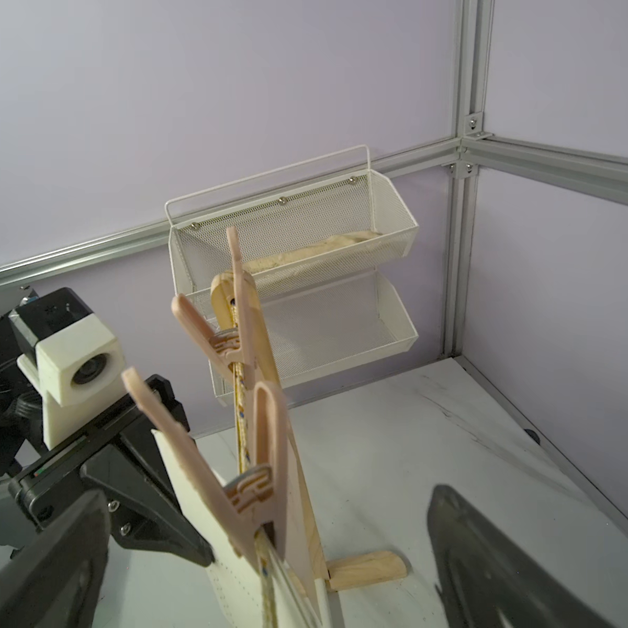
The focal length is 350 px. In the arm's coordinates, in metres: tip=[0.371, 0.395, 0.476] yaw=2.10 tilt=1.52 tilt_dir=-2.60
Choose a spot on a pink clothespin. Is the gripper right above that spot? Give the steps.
Pink clothespin: at (255, 478)
Where the gripper would land: (275, 544)
Offset right in the image ≈ -0.003 m
Offset up in the image ≈ 0.010 m
Image right, in the arm's axes = (cos(yaw), sin(yaw)) = (cos(2.10), sin(2.10)) = (-0.505, 0.863)
Image up, in the arm's axes = (-sin(yaw), cos(yaw)) = (-0.863, -0.505)
Move = offset right · image right + offset up · image up = -0.003 · (-0.505, 0.863) + 0.010 · (-0.863, -0.505) = (-0.007, -0.008) m
Goal = tip + move = (0.371, 0.395) + (-0.007, -0.008) = (0.364, 0.387) m
Length of the move = √((-0.007)² + (-0.008)²) = 0.011 m
Lined up (within 0.02 m)? 0.011 < 0.02, so yes
